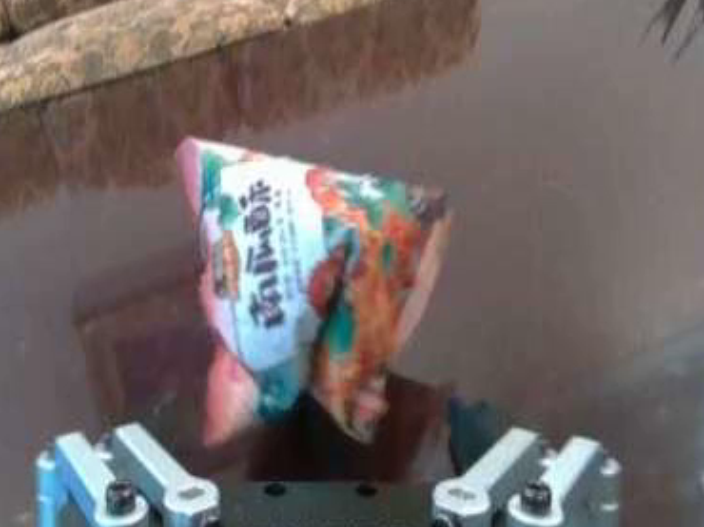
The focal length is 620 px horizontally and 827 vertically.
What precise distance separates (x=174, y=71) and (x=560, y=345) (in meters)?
0.476

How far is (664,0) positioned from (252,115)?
338mm

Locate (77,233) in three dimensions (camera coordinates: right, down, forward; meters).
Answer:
(-0.171, -0.014, 0.368)

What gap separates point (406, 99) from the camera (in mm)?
448

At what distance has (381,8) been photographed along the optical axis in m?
0.670

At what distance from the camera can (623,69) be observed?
0.427 m

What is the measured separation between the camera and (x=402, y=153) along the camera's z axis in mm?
379

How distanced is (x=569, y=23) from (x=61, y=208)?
408 millimetres

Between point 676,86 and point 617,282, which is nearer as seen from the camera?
point 617,282

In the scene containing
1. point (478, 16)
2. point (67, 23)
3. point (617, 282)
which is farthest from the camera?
point (67, 23)

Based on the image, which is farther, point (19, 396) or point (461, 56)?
point (461, 56)

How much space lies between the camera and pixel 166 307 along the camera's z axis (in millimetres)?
291

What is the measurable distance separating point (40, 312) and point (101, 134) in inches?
8.94

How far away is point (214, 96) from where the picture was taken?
52.7 centimetres

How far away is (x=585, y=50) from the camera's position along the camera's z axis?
0.464 meters

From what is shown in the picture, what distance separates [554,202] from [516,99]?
118mm

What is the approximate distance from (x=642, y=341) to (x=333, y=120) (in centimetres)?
25.2

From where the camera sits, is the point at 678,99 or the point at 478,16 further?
the point at 478,16

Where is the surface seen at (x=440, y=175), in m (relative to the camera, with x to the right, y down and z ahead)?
(0.047, -0.036, 0.347)

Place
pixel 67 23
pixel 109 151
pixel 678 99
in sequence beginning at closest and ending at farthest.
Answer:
pixel 678 99 → pixel 109 151 → pixel 67 23

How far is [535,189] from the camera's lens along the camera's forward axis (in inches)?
12.75

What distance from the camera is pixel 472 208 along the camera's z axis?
0.316 m

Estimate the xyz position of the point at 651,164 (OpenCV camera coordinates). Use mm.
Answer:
(148, -38, 327)
